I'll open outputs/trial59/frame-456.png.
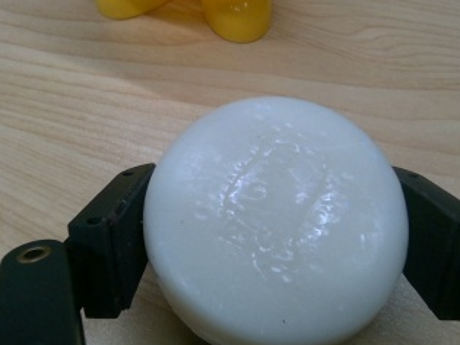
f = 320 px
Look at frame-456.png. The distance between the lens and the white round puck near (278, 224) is 68 mm.
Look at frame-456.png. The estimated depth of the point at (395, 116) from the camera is 128 mm.
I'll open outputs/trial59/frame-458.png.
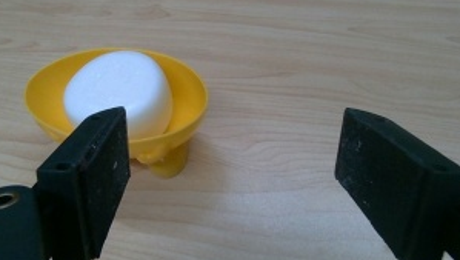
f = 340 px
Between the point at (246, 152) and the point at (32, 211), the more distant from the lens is the point at (246, 152).
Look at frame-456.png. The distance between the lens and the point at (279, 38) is 149 mm.
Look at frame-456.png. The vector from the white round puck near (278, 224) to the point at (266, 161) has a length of 15 mm.
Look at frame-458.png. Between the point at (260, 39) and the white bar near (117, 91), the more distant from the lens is the point at (260, 39).
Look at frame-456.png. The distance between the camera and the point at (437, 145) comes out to 121 mm.
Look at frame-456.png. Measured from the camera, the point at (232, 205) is 70 mm away.
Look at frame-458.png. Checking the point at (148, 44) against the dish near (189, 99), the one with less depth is the dish near (189, 99).
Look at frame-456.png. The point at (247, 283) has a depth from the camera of 63 mm.
